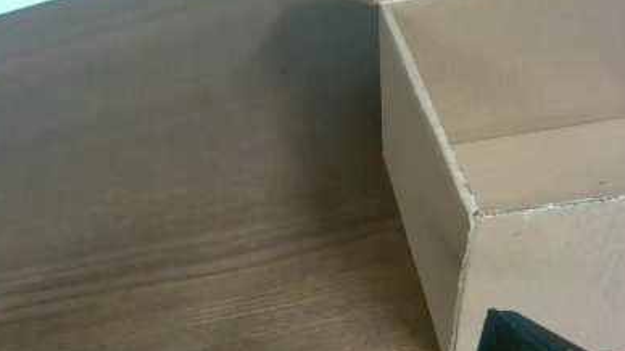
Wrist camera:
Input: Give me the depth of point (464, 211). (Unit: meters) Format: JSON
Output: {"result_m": 0.168}
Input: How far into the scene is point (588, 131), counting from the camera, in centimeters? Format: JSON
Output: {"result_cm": 32.3}
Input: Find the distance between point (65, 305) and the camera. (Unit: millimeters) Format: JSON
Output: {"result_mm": 277}
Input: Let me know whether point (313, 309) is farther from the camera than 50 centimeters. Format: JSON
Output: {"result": false}
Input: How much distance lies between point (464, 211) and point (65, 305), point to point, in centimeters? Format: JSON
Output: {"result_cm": 22.1}
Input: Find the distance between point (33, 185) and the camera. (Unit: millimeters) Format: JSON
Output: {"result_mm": 344}
